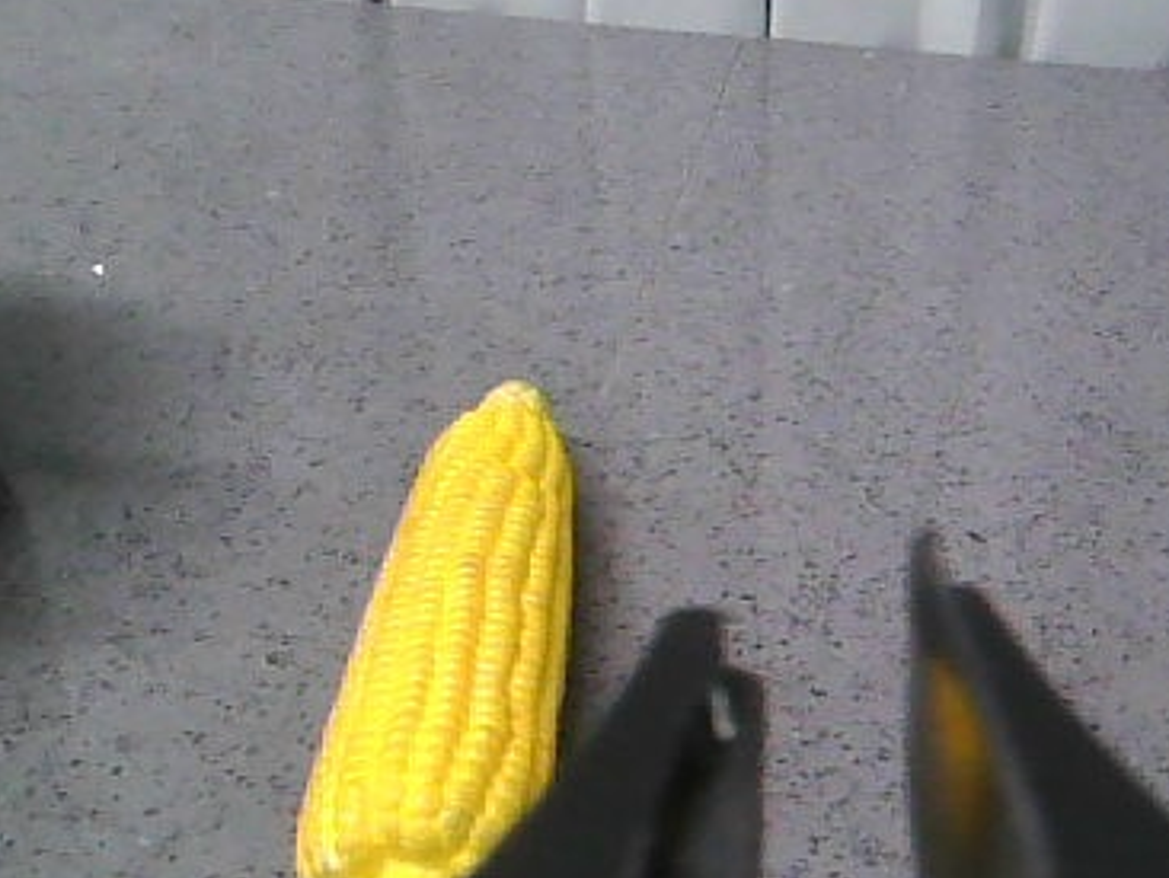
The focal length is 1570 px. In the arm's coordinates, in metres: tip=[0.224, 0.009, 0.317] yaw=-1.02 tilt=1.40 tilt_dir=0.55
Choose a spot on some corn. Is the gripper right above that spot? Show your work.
Corn: at (451, 659)
Where the gripper would land: below the picture
Gap right in the picture ≈ -0.078 m
Gap up in the picture ≈ 0.171 m
Picture right, in the arm's axes = (cos(yaw), sin(yaw)) = (cos(-1.02), sin(-1.02)) = (0.523, -0.852)
Picture up, in the arm's axes = (-sin(yaw), cos(yaw)) = (0.852, 0.523)
Move = gap right × picture right + gap up × picture up = -0.078 × (0.523, -0.852) + 0.171 × (0.852, 0.523) = (0.105, 0.156) m
New position = tip + move = (0.224, 0.009) + (0.105, 0.156) = (0.329, 0.165) m
Length of the move = √(0.105² + 0.156²) = 0.188 m
Lined up (within 0.02 m)? 0.188 ≥ 0.02, so no
